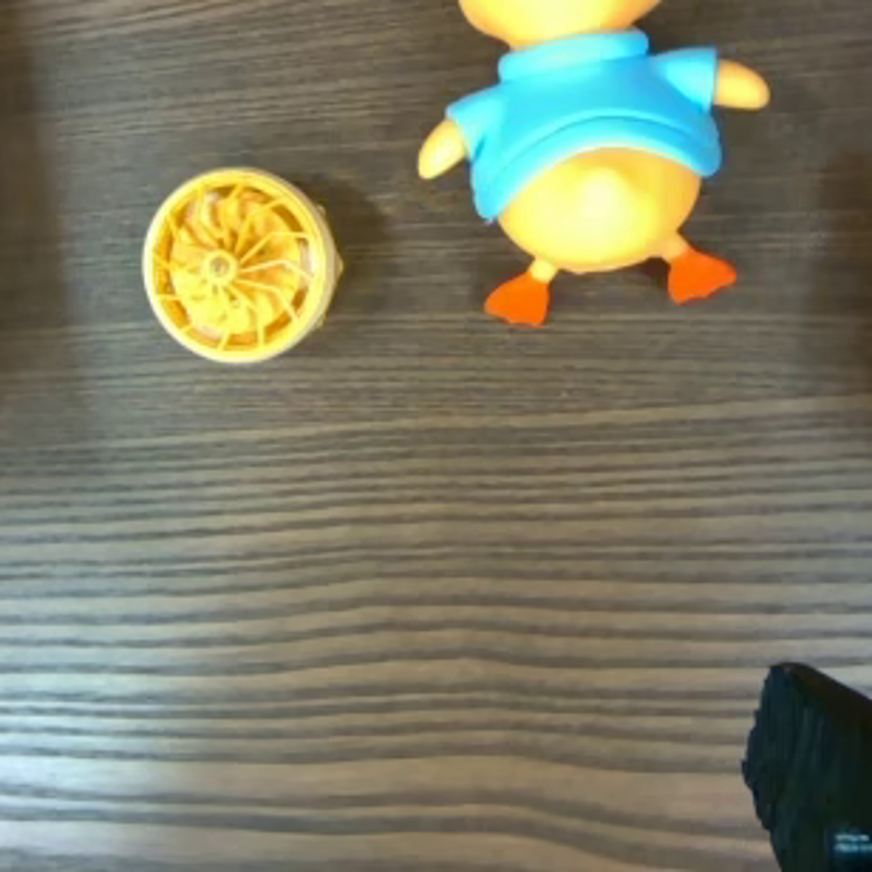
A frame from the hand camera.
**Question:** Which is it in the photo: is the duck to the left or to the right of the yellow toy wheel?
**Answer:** right

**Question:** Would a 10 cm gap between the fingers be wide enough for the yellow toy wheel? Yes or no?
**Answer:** yes

